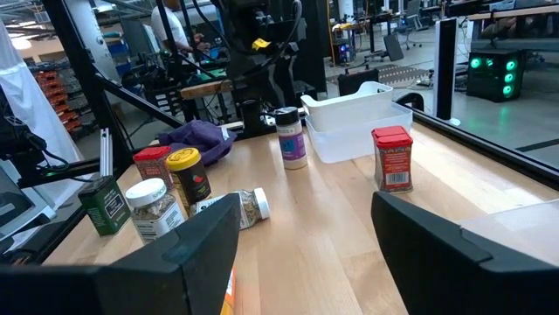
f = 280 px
Operator: If the red cube at (390, 157) and the dark-lidded jar exchange spots in this image, where does the dark-lidded jar sit relative to the red cube at (390, 157), left or right?
Robot: right
Operator: If sunlight bounced off a mirror at the red cube at (390, 157) and landed on the dark-lidded jar, which way in the frame would the reflected light travel, right or left?
Robot: left
